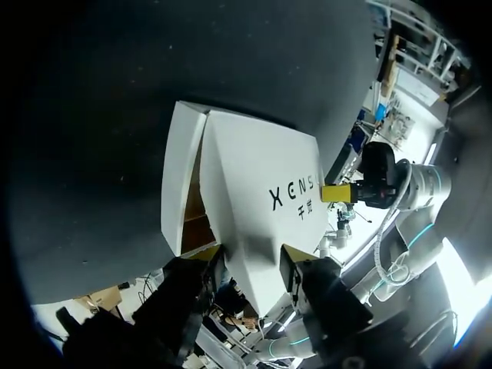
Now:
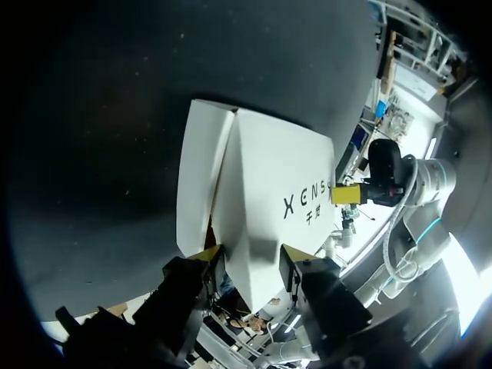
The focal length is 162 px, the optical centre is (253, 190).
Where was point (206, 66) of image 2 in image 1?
[191, 73]
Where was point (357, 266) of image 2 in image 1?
[351, 268]
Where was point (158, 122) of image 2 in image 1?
[150, 121]
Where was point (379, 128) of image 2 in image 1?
[379, 131]
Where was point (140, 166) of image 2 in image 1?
[134, 157]
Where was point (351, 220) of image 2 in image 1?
[347, 221]
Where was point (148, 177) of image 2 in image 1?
[141, 166]
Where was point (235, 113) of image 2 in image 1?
[207, 114]
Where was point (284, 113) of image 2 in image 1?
[267, 112]
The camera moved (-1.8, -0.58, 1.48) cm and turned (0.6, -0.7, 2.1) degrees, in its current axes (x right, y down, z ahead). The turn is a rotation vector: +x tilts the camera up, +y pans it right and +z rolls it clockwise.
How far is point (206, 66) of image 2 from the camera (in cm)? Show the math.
In image 1: (191, 73)
Lens distortion: too large to triangulate
Estimated depth: about 7.5 cm
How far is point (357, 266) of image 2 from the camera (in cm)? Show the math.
In image 1: (351, 268)
Lens distortion: too large to triangulate
Estimated depth: about 367.1 cm
